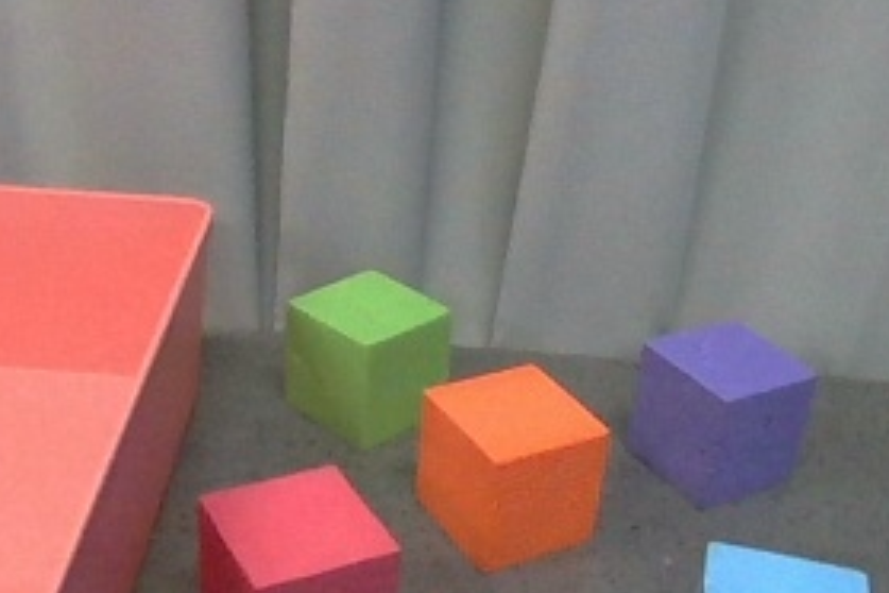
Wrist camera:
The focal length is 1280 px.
The purple cube at (724, 403) has a width of 8.0 centimetres.
The picture puts the purple cube at (724, 403) at a depth of 58.1 centimetres.
